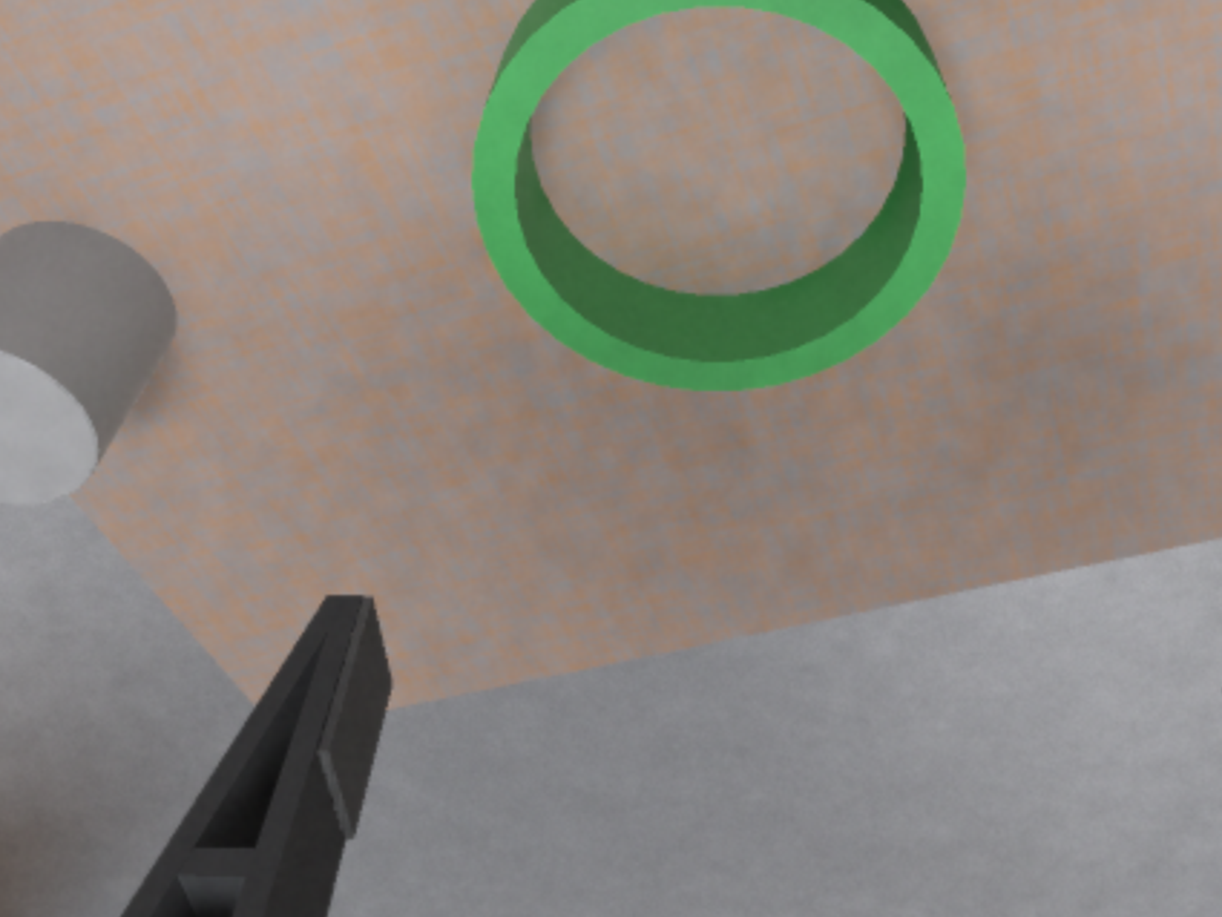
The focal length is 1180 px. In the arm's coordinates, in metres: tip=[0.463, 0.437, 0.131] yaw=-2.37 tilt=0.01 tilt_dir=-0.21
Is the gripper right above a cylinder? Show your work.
Cylinder: pixel (27, 363)
Where the gripper would land: (762, 69)
Offset right in the image ≈ -0.137 m
Offset up in the image ≈ -0.041 m
Image right, in the arm's axes = (cos(yaw), sin(yaw)) = (cos(-2.37), sin(-2.37)) = (-0.717, -0.697)
Image up, in the arm's axes = (-sin(yaw), cos(yaw)) = (0.697, -0.717)
Move = offset right × image right + offset up × image up = -0.137 × (-0.717, -0.697) + (-0.041) × (0.697, -0.717) = (0.070, 0.125) m
Target = tip + move = (0.463, 0.437) + (0.070, 0.125) = (0.533, 0.562) m
Distance to move = √(0.070² + 0.125²) = 0.143 m
Lined up (within 0.02 m)? 0.143 ≥ 0.02, so no
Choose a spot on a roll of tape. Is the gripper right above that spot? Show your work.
Roll of tape: pixel (734, 323)
Where the gripper would land: (762, 69)
Offset right in the image ≈ -0.005 m
Offset up in the image ≈ -0.054 m
Image right, in the arm's axes = (cos(yaw), sin(yaw)) = (cos(-2.37), sin(-2.37)) = (-0.717, -0.697)
Image up, in the arm's axes = (-sin(yaw), cos(yaw)) = (0.697, -0.717)
Move = offset right × image right + offset up × image up = -0.005 × (-0.717, -0.697) + (-0.054) × (0.697, -0.717) = (-0.034, 0.042) m
Target = tip + move = (0.463, 0.437) + (-0.034, 0.042) = (0.429, 0.479) m
Distance to move = √((-0.034)² + 0.042²) = 0.054 m
Lined up (within 0.02 m)? 0.054 ≥ 0.02, so no
